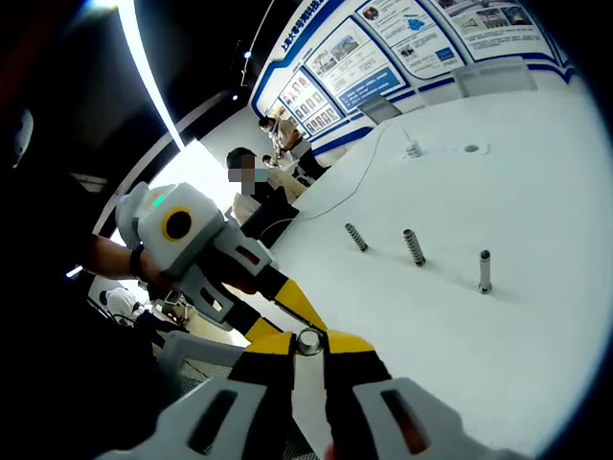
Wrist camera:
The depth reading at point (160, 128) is 2.50 m.
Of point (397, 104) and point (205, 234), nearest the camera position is point (205, 234).
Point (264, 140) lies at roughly 4.52 m from the camera.
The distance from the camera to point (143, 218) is 0.11 m.
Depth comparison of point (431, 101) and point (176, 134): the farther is point (176, 134).
